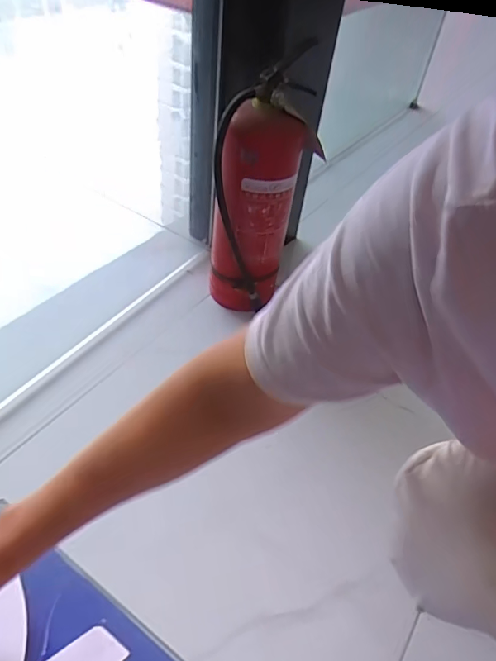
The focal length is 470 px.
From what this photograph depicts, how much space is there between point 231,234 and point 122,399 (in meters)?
0.384

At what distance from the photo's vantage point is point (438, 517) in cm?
31.2

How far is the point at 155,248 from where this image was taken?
1102mm

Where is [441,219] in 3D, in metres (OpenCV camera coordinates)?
(0.090, -0.052, 0.217)

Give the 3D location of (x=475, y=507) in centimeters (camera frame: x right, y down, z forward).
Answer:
(14.9, 11.6, 30.5)

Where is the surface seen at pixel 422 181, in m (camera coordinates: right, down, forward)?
(0.085, -0.073, 0.227)

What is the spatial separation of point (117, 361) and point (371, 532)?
0.533 metres

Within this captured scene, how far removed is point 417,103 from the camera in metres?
2.091

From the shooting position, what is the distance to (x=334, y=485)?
653 millimetres

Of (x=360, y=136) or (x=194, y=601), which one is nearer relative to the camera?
(x=194, y=601)

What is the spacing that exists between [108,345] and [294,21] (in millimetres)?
637

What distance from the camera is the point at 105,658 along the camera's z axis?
46.7 cm

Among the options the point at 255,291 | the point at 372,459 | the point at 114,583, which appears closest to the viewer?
the point at 114,583

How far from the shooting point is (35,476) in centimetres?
73.8

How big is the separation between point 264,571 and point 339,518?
0.403ft

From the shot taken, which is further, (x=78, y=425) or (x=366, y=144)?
(x=366, y=144)

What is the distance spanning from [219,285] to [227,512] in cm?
50.4

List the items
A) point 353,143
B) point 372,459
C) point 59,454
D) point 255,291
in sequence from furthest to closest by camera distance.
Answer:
1. point 353,143
2. point 255,291
3. point 59,454
4. point 372,459

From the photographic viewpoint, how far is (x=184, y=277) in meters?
1.077

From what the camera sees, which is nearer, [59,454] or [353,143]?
[59,454]

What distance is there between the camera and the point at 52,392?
2.643 ft

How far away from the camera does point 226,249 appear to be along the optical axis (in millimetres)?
957

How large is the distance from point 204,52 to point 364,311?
2.803 feet
